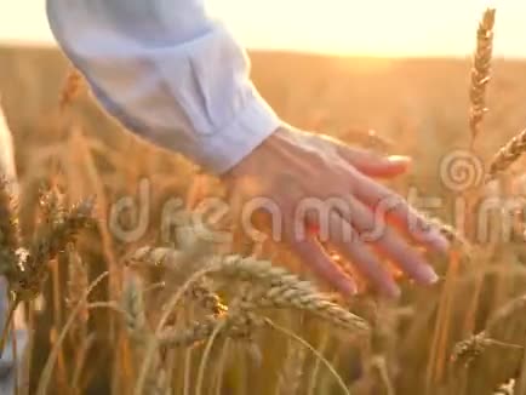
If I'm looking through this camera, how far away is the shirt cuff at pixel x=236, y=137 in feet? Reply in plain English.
Looking through the camera, the shirt cuff at pixel x=236, y=137 is about 5.3 feet away.
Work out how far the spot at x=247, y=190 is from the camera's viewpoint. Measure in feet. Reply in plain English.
The spot at x=247, y=190 lies at roughly 5.3 feet from the camera.
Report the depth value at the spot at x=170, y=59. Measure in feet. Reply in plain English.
From the viewpoint of this photo, the spot at x=170, y=59 is 5.4 feet away.
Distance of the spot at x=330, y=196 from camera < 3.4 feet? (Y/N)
N.
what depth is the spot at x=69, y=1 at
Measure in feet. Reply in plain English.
The camera is separated from the spot at x=69, y=1 by 5.4 feet.
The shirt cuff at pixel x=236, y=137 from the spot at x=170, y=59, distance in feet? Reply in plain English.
In the real scene, the shirt cuff at pixel x=236, y=137 and the spot at x=170, y=59 are separated by 0.3 feet, point to point.
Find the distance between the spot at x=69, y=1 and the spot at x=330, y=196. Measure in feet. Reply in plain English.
The real-world distance between the spot at x=69, y=1 and the spot at x=330, y=196 is approximately 0.9 feet.
